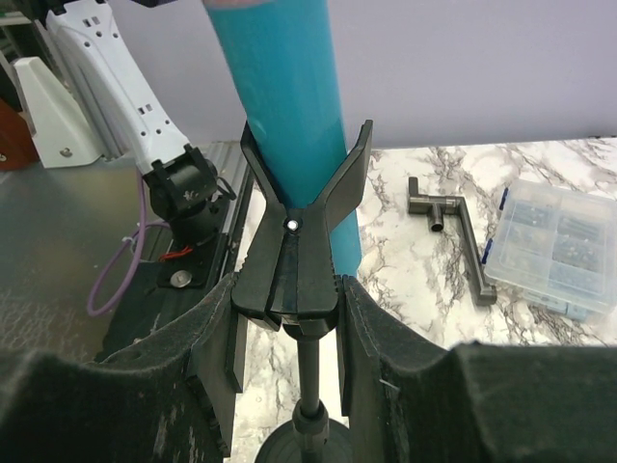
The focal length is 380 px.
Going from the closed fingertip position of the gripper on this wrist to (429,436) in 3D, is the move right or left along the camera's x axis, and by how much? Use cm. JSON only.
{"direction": "right", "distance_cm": 2.0}

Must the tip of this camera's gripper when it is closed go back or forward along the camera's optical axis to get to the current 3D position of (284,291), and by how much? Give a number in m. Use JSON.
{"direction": "back", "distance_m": 0.026}

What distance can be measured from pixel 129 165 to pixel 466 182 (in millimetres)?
649

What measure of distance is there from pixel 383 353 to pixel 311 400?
0.549 feet

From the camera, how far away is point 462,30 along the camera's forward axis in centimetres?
63.4

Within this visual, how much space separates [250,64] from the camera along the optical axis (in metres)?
0.12

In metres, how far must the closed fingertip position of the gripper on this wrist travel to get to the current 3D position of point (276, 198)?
0.04

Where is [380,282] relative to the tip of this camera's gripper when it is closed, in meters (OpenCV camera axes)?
(0.097, 0.044, 0.352)

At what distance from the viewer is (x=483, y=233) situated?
549 mm

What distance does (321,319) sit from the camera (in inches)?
4.58

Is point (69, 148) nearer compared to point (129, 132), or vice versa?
point (129, 132)

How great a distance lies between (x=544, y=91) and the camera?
2.294ft

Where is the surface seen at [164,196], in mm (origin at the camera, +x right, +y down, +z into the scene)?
(-187, -48, 479)

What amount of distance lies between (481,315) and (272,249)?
0.40 meters

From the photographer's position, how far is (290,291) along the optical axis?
123mm

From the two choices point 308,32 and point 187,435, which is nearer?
point 187,435

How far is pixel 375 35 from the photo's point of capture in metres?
0.64

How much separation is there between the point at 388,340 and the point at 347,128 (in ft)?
2.37

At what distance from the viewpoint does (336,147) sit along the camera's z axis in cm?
15.6

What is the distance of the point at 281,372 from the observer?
16.56 inches

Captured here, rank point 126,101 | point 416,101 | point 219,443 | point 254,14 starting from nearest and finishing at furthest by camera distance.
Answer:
point 219,443 < point 254,14 < point 126,101 < point 416,101

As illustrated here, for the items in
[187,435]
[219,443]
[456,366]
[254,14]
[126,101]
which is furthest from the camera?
[126,101]

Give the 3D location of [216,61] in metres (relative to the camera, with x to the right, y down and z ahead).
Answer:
(-0.174, -0.317, 0.688)

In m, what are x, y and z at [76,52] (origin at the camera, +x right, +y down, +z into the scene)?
(-0.263, -0.204, 0.418)

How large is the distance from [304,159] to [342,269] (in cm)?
7.3

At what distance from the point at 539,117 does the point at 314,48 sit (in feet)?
2.54

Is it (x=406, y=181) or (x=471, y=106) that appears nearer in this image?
(x=406, y=181)
